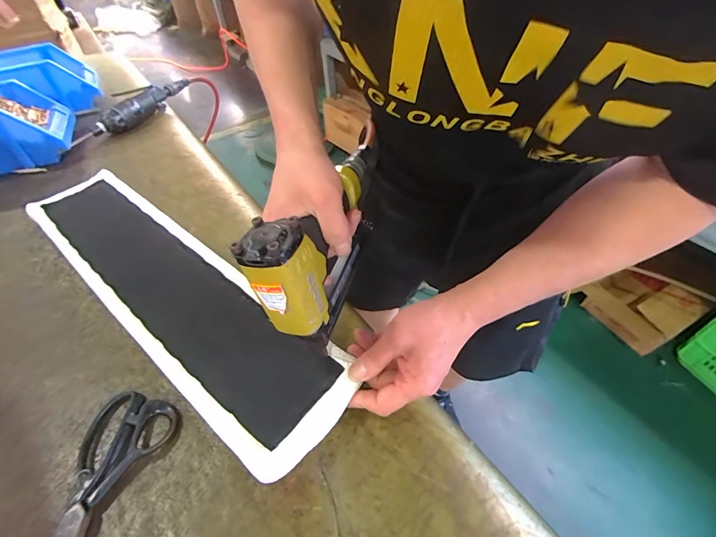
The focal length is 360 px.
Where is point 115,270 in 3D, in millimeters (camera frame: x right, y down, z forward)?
(-300, 3, 446)

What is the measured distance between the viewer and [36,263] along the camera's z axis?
508mm

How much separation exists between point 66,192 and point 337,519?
0.596 m

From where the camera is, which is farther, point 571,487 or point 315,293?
point 571,487

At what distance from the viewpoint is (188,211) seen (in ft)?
1.890

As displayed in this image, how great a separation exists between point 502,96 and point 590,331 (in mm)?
1213

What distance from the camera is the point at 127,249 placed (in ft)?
1.559

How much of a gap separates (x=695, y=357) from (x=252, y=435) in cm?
137.4

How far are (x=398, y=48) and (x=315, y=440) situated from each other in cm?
31.8

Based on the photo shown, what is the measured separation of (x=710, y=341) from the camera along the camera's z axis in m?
1.061

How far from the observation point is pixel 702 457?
103.6 cm

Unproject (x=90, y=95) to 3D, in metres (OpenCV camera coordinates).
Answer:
(-0.623, -0.403, 0.842)

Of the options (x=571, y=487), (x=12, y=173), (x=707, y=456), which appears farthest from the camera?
(x=707, y=456)

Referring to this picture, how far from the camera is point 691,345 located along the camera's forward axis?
110.6cm

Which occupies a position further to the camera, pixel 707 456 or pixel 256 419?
pixel 707 456

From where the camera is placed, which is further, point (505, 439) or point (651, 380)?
point (651, 380)

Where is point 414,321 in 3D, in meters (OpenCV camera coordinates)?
(0.050, 0.047, 0.322)

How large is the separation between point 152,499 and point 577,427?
1097 mm

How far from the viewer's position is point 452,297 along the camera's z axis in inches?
13.01

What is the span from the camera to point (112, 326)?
42.8 centimetres

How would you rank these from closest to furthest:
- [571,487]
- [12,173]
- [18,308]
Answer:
1. [18,308]
2. [12,173]
3. [571,487]

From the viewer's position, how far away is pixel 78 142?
0.706 meters

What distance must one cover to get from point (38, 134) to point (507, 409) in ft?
4.216
